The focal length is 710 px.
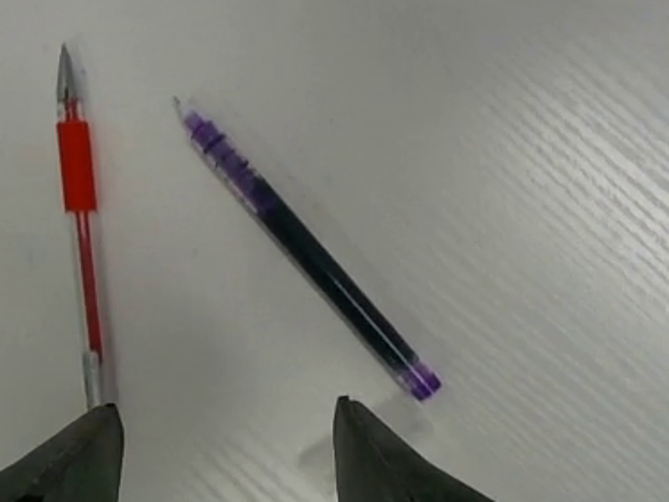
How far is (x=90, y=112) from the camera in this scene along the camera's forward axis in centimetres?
23.2

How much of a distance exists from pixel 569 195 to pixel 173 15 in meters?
0.134

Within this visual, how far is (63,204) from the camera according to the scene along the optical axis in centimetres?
22.7

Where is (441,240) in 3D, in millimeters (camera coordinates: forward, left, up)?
(226, -32, 3)

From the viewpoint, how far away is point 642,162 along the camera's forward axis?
8.70 inches

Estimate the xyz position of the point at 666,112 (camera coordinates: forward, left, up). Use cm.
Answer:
(22.0, -9.4, 3.9)

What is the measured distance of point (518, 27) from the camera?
8.77 inches

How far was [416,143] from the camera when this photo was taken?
0.226 m

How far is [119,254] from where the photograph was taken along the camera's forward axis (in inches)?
9.17

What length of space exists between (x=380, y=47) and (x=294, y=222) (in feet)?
0.192

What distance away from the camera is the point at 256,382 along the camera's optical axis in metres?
0.231

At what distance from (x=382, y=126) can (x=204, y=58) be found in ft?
0.198

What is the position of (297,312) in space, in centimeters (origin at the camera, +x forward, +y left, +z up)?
(22.9, 1.2, -2.0)

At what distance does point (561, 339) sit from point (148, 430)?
0.449ft

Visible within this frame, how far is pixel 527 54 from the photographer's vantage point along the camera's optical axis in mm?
223

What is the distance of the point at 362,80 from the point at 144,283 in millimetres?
95

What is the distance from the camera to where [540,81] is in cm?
22.3

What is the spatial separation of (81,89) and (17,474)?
0.544 feet
